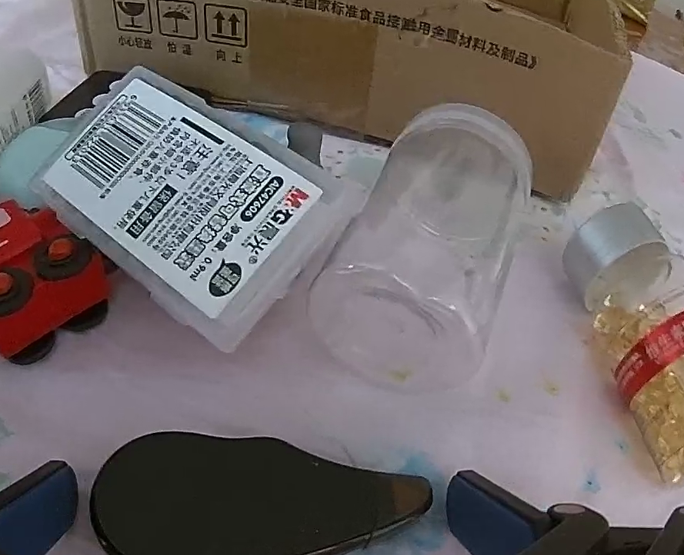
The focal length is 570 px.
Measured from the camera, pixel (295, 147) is 17.9 centimetres away.
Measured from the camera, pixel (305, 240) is 14.8 centimetres away.
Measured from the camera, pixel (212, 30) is 23.2 centimetres away.
